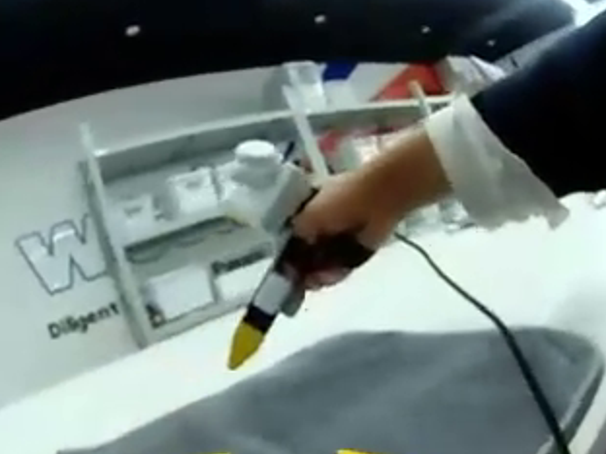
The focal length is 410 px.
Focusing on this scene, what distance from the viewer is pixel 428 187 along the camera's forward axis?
13.06 inches

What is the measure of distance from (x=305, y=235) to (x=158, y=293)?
2.277 metres

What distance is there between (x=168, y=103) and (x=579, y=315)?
334.9 centimetres

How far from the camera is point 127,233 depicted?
2.327 m

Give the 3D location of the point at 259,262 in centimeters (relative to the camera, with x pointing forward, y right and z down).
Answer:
(292.0, -31.2, 25.4)

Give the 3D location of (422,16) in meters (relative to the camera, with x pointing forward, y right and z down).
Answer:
(3.909, 1.294, -2.302)

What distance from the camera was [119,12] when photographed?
7.644 ft

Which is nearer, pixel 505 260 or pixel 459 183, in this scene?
pixel 459 183

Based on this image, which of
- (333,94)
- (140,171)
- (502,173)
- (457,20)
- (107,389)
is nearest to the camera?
(502,173)

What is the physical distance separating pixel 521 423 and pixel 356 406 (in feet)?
0.451

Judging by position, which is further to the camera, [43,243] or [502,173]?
[43,243]

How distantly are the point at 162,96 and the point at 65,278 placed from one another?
1652 mm

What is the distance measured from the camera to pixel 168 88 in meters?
3.190

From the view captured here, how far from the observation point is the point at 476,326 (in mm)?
358

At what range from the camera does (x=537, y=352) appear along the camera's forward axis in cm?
24.9

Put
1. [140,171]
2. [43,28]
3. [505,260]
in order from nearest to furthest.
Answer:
[505,260], [43,28], [140,171]

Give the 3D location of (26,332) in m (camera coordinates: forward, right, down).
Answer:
(2.242, -1.859, 0.661)

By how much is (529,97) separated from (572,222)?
1.832 ft

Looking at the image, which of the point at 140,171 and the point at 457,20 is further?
the point at 457,20

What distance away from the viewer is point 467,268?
0.644 m

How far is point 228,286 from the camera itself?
273.6 centimetres

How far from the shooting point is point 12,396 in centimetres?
207.4

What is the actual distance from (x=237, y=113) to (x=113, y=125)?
1.068 m
